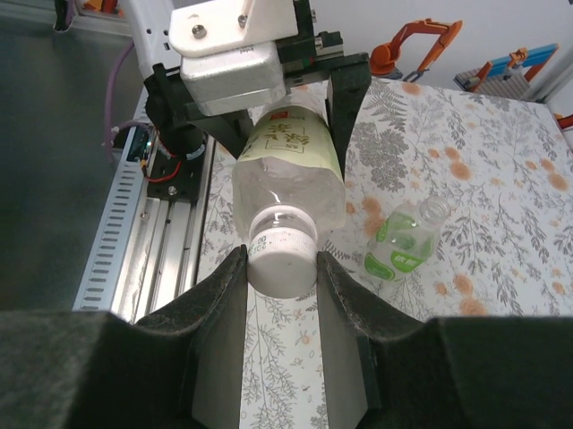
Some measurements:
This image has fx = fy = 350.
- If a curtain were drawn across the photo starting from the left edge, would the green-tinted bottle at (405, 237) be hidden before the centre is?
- no
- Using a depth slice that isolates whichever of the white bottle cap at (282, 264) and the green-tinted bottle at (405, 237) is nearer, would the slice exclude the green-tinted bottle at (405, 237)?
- yes
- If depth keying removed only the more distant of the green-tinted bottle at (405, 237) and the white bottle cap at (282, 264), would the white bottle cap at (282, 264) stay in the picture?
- yes
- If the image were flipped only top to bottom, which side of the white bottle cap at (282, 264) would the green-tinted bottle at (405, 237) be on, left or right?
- right
